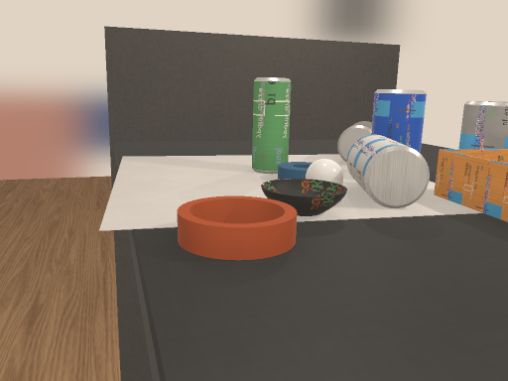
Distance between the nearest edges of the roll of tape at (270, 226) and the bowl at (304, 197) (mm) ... 19
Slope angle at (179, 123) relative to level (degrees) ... 90
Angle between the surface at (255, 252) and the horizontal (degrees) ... 90
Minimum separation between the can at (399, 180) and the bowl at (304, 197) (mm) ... 25
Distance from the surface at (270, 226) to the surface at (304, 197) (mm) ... 94
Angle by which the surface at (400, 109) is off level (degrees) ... 90
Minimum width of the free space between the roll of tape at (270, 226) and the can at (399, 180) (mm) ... 120
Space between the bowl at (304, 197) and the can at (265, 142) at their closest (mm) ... 155
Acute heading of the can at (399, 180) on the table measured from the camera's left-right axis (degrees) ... 88
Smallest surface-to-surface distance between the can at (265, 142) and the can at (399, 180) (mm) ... 103
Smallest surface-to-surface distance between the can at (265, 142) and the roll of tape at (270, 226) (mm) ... 240
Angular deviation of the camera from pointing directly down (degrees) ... 77
